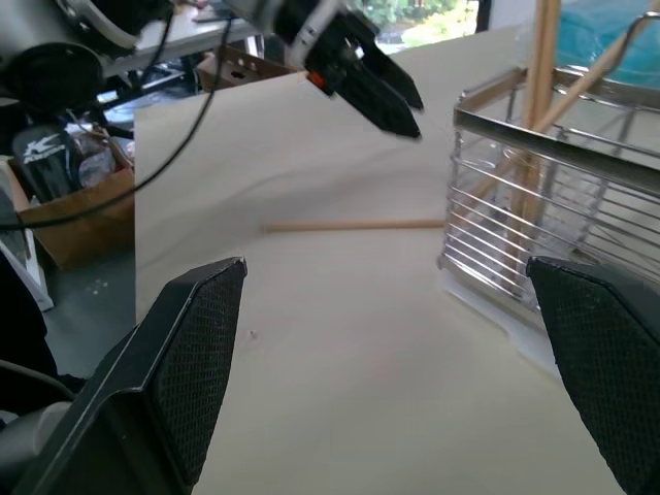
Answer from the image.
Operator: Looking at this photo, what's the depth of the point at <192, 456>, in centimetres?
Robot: 6.7 centimetres
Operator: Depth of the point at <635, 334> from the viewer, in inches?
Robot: 2.6 inches
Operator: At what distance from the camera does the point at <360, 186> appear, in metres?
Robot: 0.420 metres
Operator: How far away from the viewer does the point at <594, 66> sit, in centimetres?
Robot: 23.9 centimetres
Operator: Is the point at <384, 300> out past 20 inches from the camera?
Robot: no
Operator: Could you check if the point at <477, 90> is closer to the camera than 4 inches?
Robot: no
